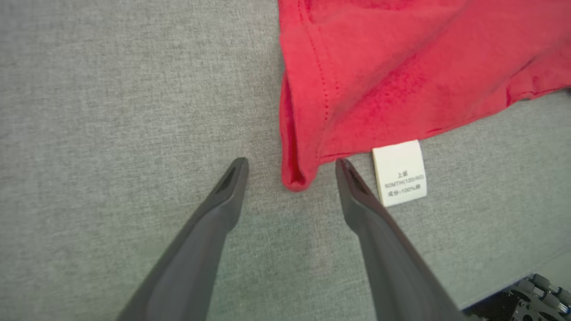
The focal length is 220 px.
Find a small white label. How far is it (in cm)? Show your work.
Pixel: (399, 172)
Edges: (394, 145), (405, 202)
Size in pixels = √((405 - 394)² + (202 - 145)²) = 58 px
True size ≈ 3.2 cm
Distance from the camera = focal length · true size / size in pixels = 220 · 3.2 / 58 = 12.1 cm
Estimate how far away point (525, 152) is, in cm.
14.4
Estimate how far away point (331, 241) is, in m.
0.110
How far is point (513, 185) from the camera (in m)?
0.138
